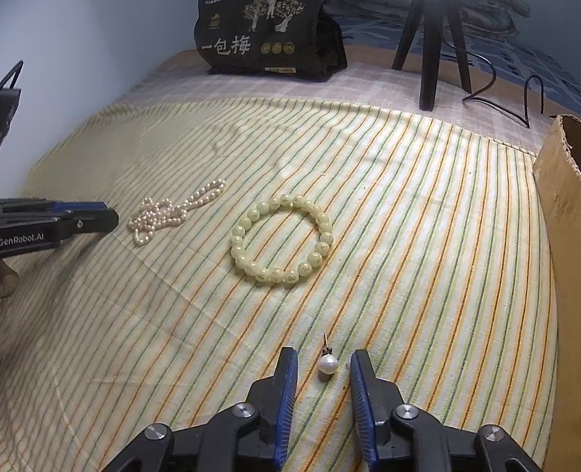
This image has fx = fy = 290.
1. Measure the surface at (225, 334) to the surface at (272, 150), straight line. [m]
about 0.149 m
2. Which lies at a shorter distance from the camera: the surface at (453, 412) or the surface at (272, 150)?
the surface at (453, 412)
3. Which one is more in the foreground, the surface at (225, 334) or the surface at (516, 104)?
the surface at (225, 334)
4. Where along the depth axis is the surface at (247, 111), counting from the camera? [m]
about 0.281 m
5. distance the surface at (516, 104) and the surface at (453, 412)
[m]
about 0.393 m
